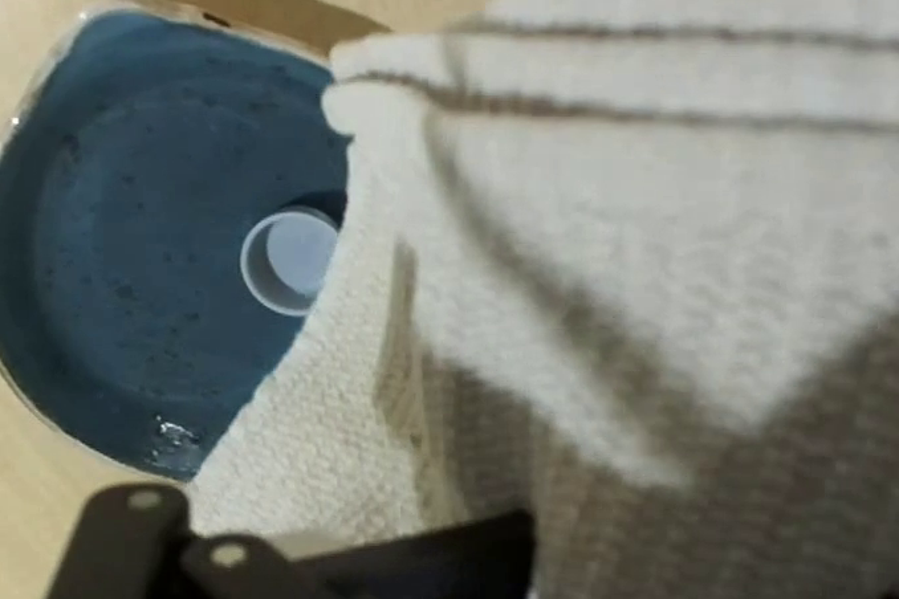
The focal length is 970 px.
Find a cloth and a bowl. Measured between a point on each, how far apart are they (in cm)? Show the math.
Cloth: at (702, 237), depth ≈ 12.3 cm
Bowl: at (146, 249), depth ≈ 38.9 cm
Offset across the image ≈ 13.4 cm
Depth offset = 38.9 - 12.3 = 26.6 cm
Straight-line distance = √(offset across the image² + depth offset²) = √(13.4² + 26.6²) = 29.8 cm
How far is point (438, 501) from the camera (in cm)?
15.0
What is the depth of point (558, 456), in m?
0.13
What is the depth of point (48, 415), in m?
0.39
